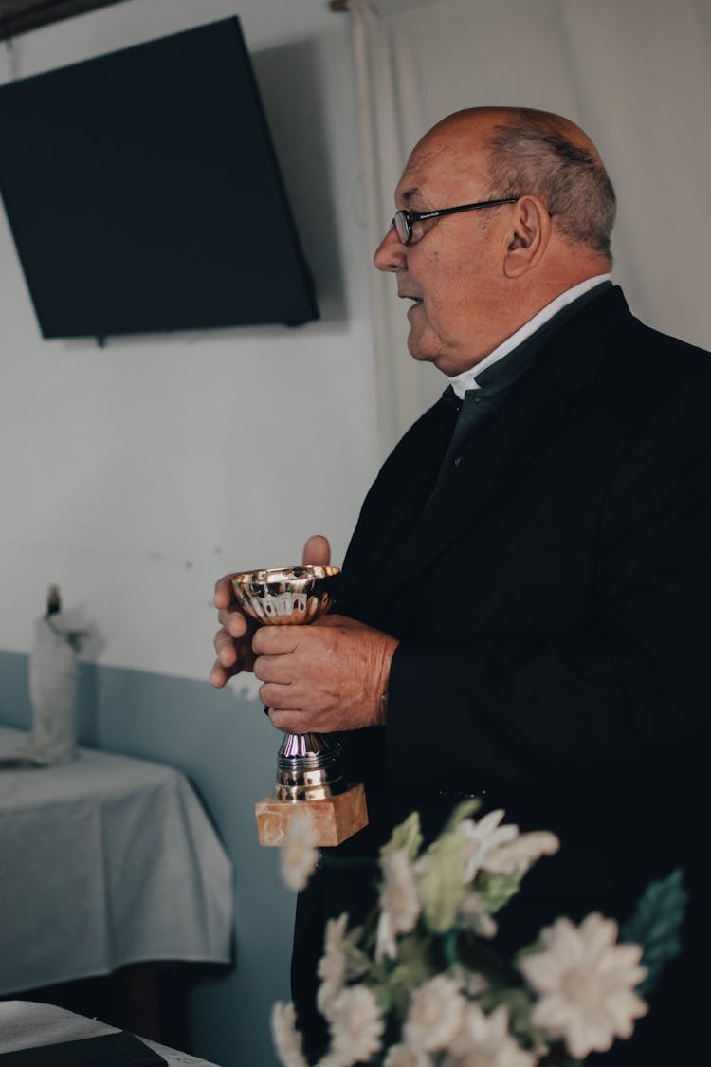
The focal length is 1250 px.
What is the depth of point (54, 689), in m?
3.11
